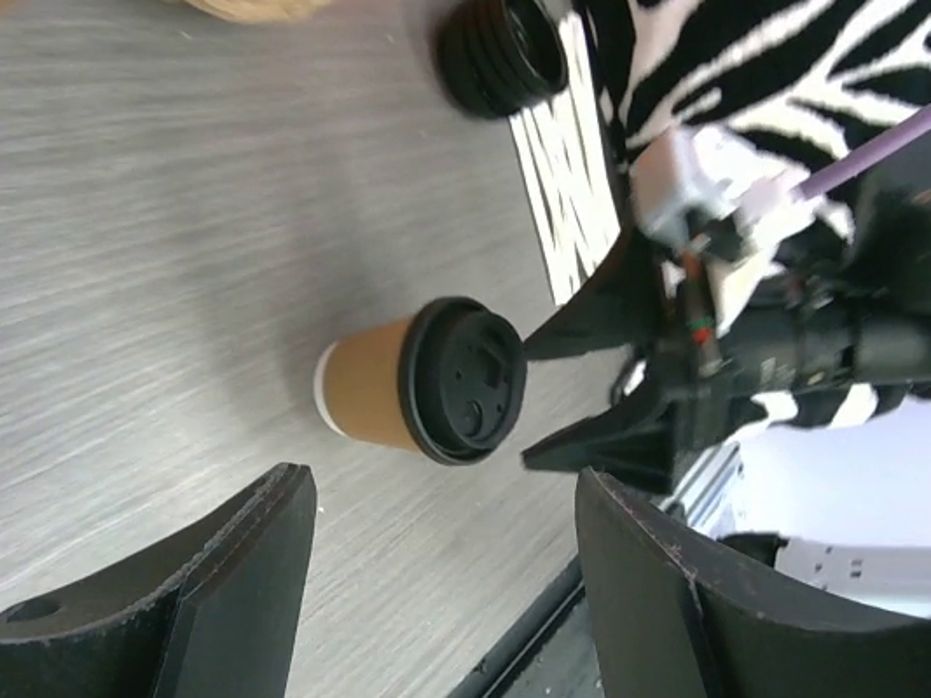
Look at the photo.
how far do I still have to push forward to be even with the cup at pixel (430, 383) The cup at pixel (430, 383) is 13.4 cm ahead.
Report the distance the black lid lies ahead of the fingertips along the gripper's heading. I'd say 15.1 cm.
